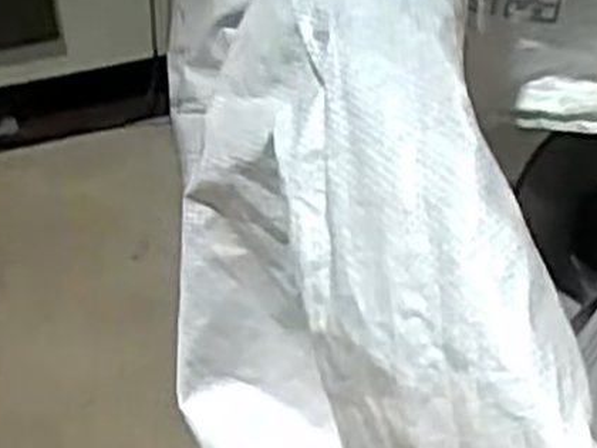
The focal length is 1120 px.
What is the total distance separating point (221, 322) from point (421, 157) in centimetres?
17.3

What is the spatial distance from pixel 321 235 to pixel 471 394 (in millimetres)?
112

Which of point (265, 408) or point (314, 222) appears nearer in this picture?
point (314, 222)

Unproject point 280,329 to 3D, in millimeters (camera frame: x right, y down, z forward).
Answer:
(-8, 51, 551)

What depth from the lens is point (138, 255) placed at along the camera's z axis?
5.902 feet

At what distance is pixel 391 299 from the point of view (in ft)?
1.350

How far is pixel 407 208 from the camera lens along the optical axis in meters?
0.418

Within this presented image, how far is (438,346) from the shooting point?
0.395m

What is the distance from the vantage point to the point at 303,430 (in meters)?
0.552

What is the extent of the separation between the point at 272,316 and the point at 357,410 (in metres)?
0.119

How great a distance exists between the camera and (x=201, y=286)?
555 millimetres

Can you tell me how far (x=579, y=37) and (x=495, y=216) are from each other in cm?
34.4

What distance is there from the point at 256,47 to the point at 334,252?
12.6cm

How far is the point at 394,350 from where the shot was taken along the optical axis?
0.408 metres

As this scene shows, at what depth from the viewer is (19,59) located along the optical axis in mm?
2141

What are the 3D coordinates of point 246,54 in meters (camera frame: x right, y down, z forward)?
(-0.023, -0.078, 0.520)

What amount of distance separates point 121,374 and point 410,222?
1.079 meters

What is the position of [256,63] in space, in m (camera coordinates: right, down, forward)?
(-0.019, -0.073, 0.515)

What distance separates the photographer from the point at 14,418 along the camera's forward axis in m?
1.489
